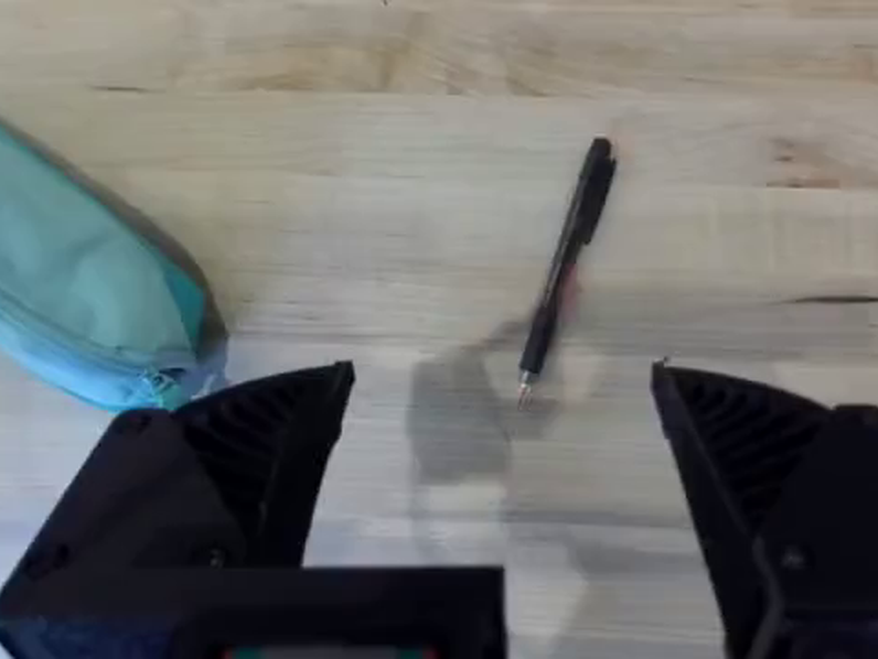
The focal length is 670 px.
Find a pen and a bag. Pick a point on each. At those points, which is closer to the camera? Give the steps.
Pen: pixel (566, 266), depth ≈ 35.0 cm
Bag: pixel (50, 275), depth ≈ 29.4 cm
Depths: 29.4 < 35.0
Closer to the camera: bag
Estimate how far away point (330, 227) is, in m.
0.36
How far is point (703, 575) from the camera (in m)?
0.35
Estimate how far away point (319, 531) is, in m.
0.36
